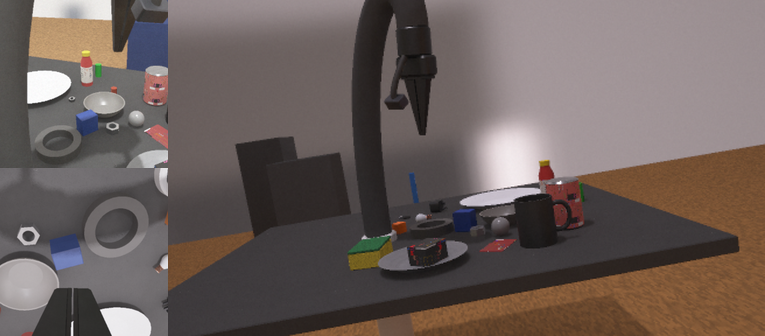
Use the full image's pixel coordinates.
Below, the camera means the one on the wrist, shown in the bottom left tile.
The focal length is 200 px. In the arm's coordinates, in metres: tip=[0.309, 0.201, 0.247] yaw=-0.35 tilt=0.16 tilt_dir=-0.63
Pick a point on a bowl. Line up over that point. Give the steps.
Bowl: pixel (23, 284)
Where the gripper would land: (47, 173)
Offset right in the picture: about -0.060 m
Offset up in the picture: about -0.206 m
Picture right, in the arm's axes = (cos(yaw), sin(yaw)) = (cos(-0.35), sin(-0.35)) = (0.939, -0.343)
Picture up, in the arm's axes = (-sin(yaw), cos(yaw)) = (0.343, 0.939)
Move = offset right * picture right + offset up * picture up = -0.060 * (0.939, -0.343) + (-0.206) * (0.343, 0.939) = (-0.127, -0.173) m
New position = tip + move = (0.309, 0.201) + (-0.127, -0.173) = (0.182, 0.028) m
Distance to move = sqrt((-0.127)^2 + (-0.173)^2) = 0.215 m
Lined up already (within 0.02 m)? 0.215 >= 0.02, so no
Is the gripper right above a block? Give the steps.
Block: pixel (66, 252)
Where the gripper would land: (47, 173)
Offset right in the picture: about 0.021 m
Offset up in the picture: about -0.107 m
Picture right, in the arm's axes = (cos(yaw), sin(yaw)) = (cos(-0.35), sin(-0.35)) = (0.939, -0.343)
Picture up, in the arm's axes = (-sin(yaw), cos(yaw)) = (0.343, 0.939)
Move = offset right * picture right + offset up * picture up = 0.021 * (0.939, -0.343) + (-0.107) * (0.343, 0.939) = (-0.017, -0.108) m
New position = tip + move = (0.309, 0.201) + (-0.017, -0.108) = (0.292, 0.093) m
Distance to move = sqrt((-0.017)^2 + (-0.108)^2) = 0.109 m
Lined up (within 0.02 m)? 0.109 >= 0.02, so no
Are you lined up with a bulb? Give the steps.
Bulb: pixel (166, 263)
Where the gripper would land: (47, 173)
Offset right in the picture: about 0.230 m
Offset up in the picture: about -0.166 m
Picture right, in the arm's axes = (cos(yaw), sin(yaw)) = (cos(-0.35), sin(-0.35)) = (0.939, -0.343)
Picture up, in the arm's axes = (-sin(yaw), cos(yaw)) = (0.343, 0.939)
Move = offset right * picture right + offset up * picture up = 0.230 * (0.939, -0.343) + (-0.166) * (0.343, 0.939) = (0.159, -0.235) m
New position = tip + move = (0.309, 0.201) + (0.159, -0.235) = (0.468, -0.034) m
Distance to move = sqrt(0.159^2 + (-0.235)^2) = 0.284 m
Lined up (within 0.02 m)? 0.284 >= 0.02, so no
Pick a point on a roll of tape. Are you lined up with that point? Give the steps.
Roll of tape: pixel (106, 206)
Where the gripper would land: (47, 173)
Offset right in the picture: about 0.089 m
Offset up in the picture: about -0.044 m
Picture right, in the arm's axes = (cos(yaw), sin(yaw)) = (cos(-0.35), sin(-0.35)) = (0.939, -0.343)
Picture up, in the arm's axes = (-sin(yaw), cos(yaw)) = (0.343, 0.939)
Move = offset right * picture right + offset up * picture up = 0.089 * (0.939, -0.343) + (-0.044) * (0.343, 0.939) = (0.068, -0.072) m
New position = tip + move = (0.309, 0.201) + (0.068, -0.072) = (0.377, 0.129) m
Distance to move = sqrt(0.068^2 + (-0.072)^2) = 0.099 m
Lined up (within 0.02 m)? 0.099 >= 0.02, so no
